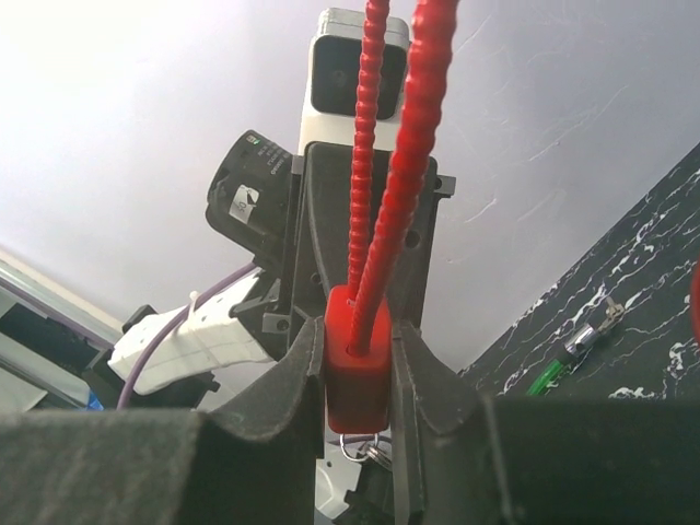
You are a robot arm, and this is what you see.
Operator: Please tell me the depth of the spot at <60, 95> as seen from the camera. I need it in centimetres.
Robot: 71.6 centimetres
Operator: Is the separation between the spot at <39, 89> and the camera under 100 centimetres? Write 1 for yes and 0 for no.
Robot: 1
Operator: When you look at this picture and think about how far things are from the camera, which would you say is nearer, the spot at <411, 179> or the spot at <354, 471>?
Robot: the spot at <411, 179>
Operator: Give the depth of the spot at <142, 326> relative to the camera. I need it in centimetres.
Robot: 46.5 centimetres
